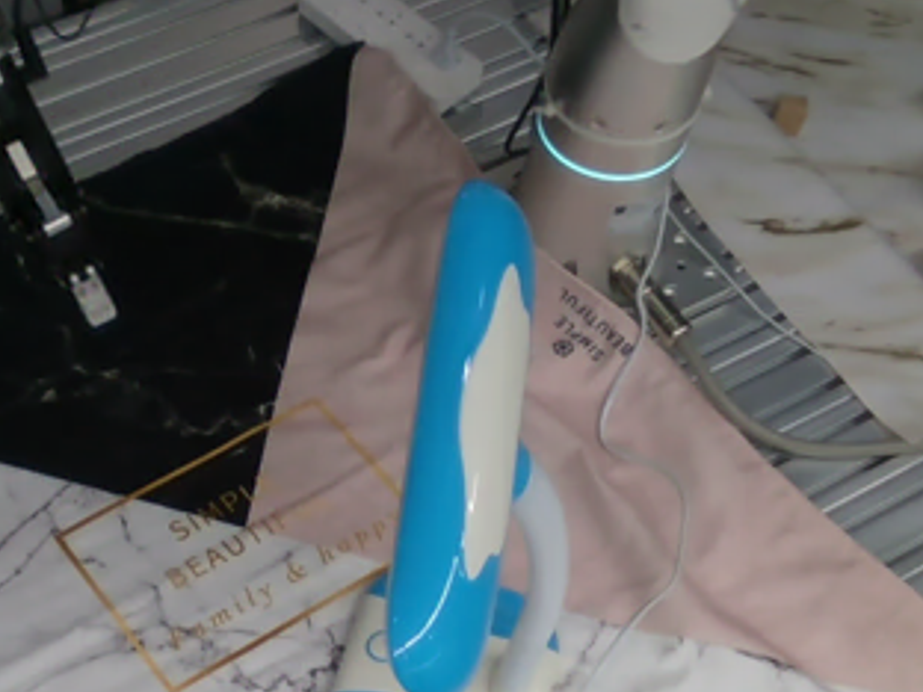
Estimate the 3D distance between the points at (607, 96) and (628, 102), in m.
0.02
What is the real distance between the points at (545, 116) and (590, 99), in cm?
6.6
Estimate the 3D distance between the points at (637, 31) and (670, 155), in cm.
15.7
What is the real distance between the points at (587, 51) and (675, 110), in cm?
8.8
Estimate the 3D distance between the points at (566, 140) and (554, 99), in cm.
3.4
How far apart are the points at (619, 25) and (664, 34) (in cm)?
3.2
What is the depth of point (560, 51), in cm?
105.8
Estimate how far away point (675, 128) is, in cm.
107.3
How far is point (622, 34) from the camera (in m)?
0.98
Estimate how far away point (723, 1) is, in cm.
95.6
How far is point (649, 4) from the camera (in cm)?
94.5
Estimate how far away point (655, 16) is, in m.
0.96
